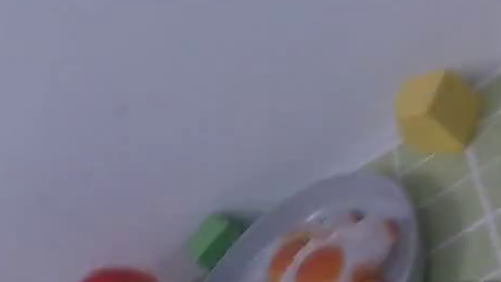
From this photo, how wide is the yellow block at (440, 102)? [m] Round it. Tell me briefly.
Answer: I'd put it at 0.05 m.
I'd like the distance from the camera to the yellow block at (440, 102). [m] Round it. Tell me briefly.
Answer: That's 0.56 m.
